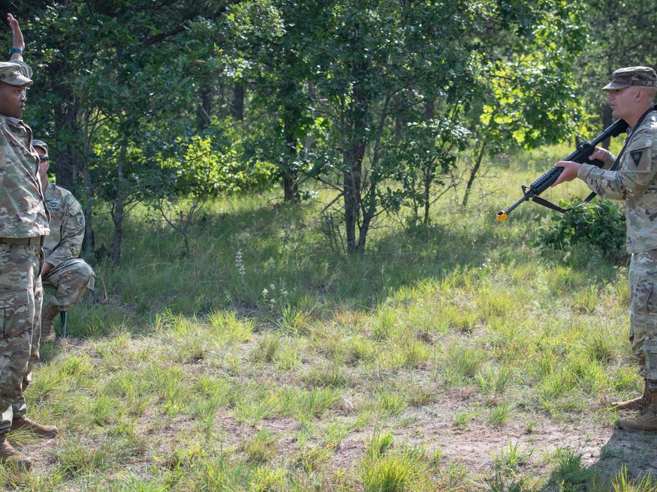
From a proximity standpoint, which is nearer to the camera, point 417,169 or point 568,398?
point 568,398

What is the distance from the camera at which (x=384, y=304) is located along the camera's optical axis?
6.13 metres

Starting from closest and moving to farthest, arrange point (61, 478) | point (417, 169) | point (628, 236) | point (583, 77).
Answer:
point (61, 478)
point (628, 236)
point (417, 169)
point (583, 77)

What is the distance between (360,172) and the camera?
8088mm

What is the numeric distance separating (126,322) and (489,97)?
546 centimetres

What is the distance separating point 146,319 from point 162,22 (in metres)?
3.49

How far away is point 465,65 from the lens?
7.47m

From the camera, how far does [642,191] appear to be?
392cm

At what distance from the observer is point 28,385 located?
3.91 metres

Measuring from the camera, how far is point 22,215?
11.5ft

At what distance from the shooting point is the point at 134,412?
417 cm

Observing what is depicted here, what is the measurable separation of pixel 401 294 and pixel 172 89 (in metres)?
2.98

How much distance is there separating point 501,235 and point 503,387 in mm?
4688

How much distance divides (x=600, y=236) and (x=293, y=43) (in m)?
3.98

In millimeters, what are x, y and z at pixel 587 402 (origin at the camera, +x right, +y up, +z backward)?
(1670, -1009, -4396)

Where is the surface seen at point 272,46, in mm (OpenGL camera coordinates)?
(-639, 2262, -7705)

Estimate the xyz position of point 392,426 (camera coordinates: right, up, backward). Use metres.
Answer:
(0.38, -1.09, -4.09)

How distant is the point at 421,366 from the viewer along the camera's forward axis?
503cm

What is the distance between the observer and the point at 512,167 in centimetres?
1606

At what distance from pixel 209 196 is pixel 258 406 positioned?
719 centimetres

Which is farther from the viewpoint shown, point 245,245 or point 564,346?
point 245,245

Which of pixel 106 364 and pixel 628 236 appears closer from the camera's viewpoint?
pixel 628 236

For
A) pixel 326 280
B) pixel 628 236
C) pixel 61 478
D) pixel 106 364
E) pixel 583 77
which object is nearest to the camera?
pixel 61 478
